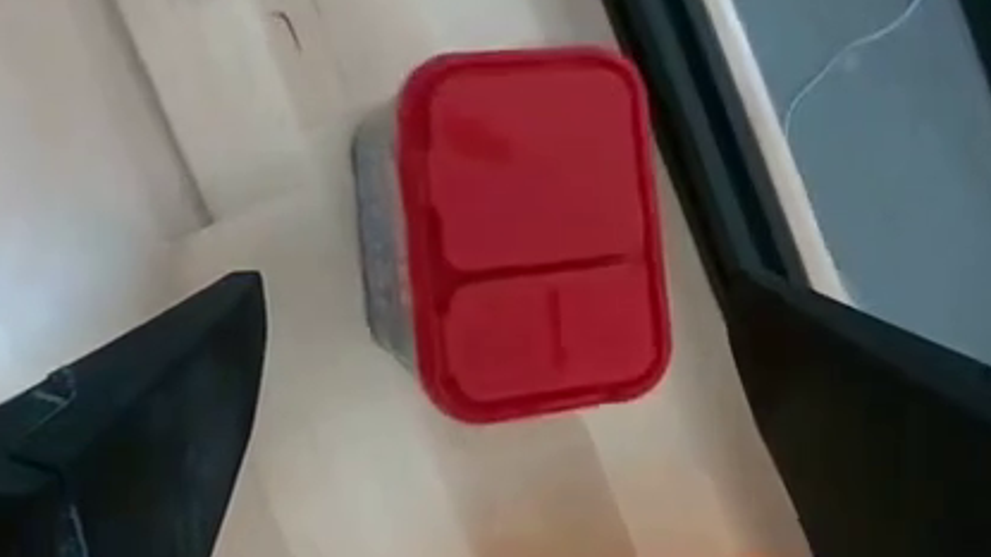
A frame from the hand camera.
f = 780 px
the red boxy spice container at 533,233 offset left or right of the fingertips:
0.2 in right
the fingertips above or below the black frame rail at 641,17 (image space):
below
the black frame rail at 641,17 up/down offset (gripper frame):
0.8 in up
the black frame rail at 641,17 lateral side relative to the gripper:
right
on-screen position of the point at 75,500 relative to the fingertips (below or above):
below
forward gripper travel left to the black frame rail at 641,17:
5.3 in
